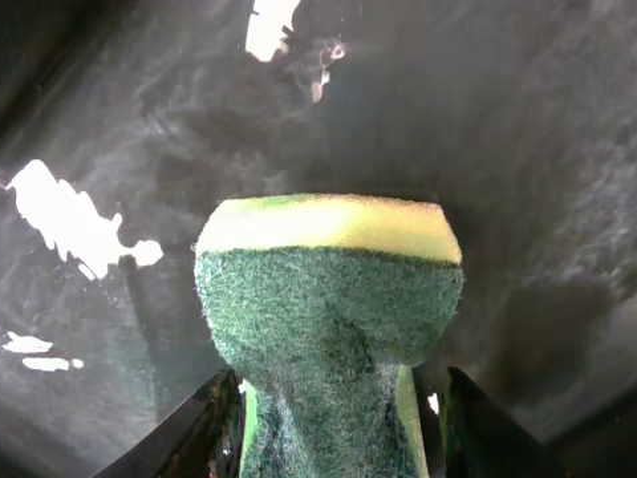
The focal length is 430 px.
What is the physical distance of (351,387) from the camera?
81 millimetres

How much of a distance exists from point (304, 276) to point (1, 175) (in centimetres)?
9.3

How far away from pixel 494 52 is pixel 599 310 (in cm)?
7.4

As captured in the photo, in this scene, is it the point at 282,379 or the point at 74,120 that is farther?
the point at 74,120

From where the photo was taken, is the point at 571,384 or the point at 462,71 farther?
the point at 571,384

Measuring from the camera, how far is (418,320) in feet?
0.252

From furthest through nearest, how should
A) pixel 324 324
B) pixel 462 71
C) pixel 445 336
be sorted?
pixel 445 336, pixel 462 71, pixel 324 324

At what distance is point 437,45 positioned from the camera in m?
0.097

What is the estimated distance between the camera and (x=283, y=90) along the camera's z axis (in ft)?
0.339

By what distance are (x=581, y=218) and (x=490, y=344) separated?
4.2cm

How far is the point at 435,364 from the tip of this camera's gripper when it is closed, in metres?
0.040

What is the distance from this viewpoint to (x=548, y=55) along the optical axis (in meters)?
0.096

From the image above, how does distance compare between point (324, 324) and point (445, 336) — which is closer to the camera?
point (324, 324)

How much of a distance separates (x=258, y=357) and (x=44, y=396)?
94mm

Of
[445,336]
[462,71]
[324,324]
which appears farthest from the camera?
[445,336]

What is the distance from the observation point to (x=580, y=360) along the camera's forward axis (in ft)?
0.387

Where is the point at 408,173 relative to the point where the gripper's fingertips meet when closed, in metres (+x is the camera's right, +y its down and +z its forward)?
(0.018, -0.050, 0.012)

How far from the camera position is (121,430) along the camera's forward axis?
13.8 cm

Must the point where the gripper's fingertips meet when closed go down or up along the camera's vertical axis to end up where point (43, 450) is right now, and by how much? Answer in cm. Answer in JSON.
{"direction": "down", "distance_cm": 3.4}

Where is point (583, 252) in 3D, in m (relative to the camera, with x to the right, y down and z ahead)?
(0.070, 0.004, 0.109)

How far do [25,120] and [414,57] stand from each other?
0.096 meters

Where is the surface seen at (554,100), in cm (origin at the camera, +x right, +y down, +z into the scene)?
(5.6, -3.3, 9.9)

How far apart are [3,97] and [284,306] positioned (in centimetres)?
8.6

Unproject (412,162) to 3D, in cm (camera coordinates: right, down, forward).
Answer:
(2.3, -1.9, 10.6)

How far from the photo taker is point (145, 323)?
126mm

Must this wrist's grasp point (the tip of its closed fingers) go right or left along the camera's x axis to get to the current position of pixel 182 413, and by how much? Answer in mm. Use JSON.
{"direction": "left", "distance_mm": 27}

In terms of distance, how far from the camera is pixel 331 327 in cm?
7.6
